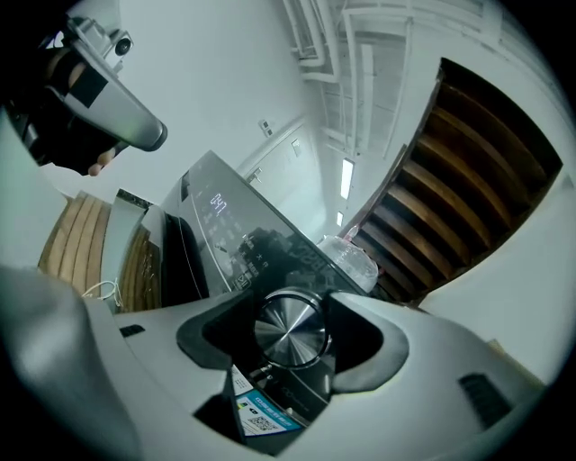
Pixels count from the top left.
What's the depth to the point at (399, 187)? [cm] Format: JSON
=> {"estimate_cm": 108.1}
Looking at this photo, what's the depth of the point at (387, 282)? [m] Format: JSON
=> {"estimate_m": 1.560}
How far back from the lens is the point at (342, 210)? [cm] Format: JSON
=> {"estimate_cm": 394.3}
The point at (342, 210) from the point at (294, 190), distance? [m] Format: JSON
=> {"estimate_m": 2.142}
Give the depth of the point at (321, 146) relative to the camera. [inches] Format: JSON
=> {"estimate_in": 81.9}
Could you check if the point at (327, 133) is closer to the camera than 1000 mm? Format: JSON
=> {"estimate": false}
